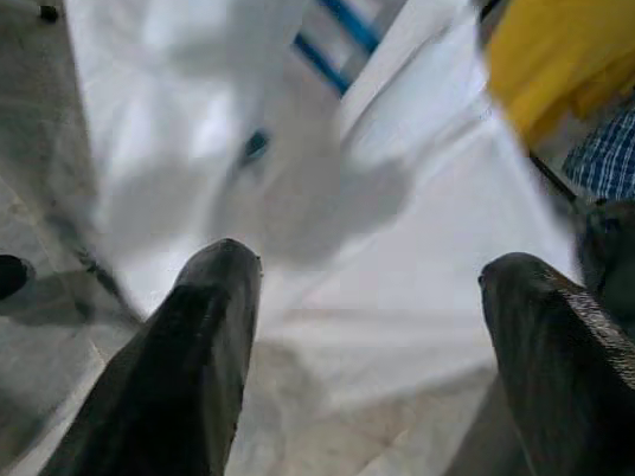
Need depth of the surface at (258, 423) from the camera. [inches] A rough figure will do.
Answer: That's 29 inches.
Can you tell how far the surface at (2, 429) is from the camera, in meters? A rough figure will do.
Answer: The depth is 0.63 meters.
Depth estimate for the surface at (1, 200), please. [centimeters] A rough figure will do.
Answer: It's roughly 74 centimeters from the lens.
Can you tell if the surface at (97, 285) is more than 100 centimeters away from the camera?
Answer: No.
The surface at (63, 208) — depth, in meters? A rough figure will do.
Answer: It's 0.77 meters away.
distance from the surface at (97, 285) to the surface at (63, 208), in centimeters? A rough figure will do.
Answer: It comes to 14 centimeters.
